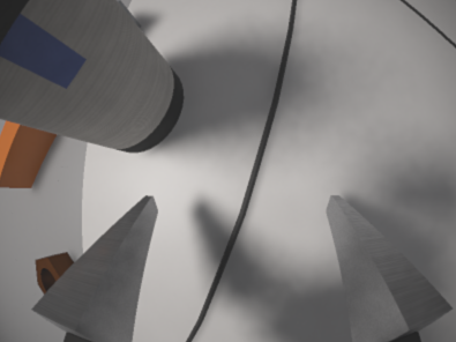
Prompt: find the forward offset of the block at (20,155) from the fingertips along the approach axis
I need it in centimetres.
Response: around 2.8 cm

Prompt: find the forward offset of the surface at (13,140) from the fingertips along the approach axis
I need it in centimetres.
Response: around 2.3 cm

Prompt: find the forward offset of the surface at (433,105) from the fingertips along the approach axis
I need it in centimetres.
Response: around 4.0 cm

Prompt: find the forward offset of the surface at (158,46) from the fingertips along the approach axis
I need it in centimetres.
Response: around 8.0 cm

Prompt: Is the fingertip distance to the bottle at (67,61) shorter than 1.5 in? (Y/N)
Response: N

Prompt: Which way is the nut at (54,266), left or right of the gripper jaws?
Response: left

